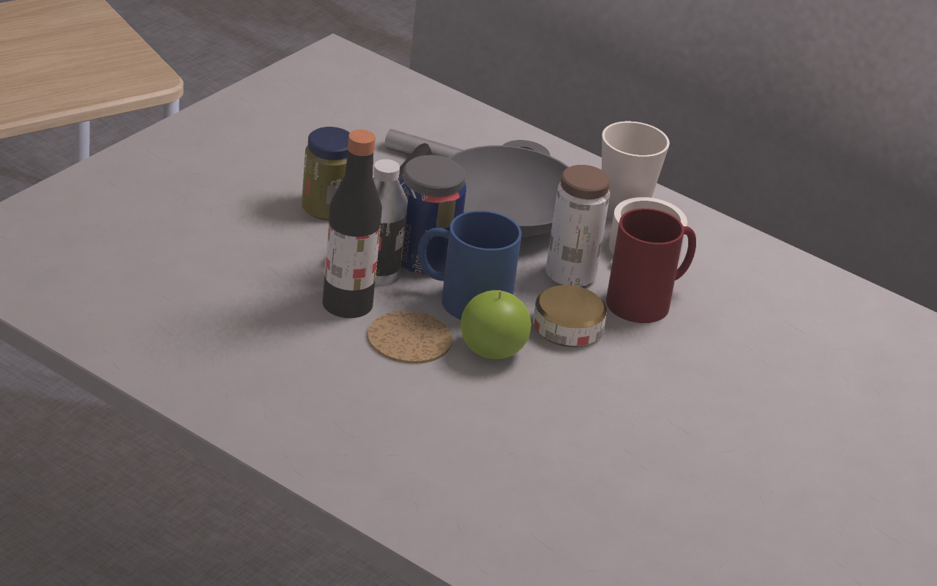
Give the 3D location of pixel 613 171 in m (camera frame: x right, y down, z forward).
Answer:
(0.183, -0.154, 2.726)

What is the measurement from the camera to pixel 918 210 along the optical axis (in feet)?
9.456

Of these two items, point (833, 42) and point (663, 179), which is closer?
point (833, 42)

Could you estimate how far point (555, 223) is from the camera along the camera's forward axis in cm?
259.6

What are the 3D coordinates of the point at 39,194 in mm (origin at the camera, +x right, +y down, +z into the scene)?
(-534, -123, 2680)

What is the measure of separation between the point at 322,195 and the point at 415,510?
1.817ft

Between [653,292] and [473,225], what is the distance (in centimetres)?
22.8

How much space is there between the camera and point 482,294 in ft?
8.133

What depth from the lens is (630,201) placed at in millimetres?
2719

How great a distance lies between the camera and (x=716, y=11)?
9.668 ft

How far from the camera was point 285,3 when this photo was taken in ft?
16.828

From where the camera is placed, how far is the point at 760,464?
7.827ft

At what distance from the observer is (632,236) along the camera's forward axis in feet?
8.299

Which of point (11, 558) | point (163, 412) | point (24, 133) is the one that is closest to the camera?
point (163, 412)

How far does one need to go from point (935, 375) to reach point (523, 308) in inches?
19.93

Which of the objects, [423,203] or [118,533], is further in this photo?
[118,533]

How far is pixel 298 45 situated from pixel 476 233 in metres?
2.479

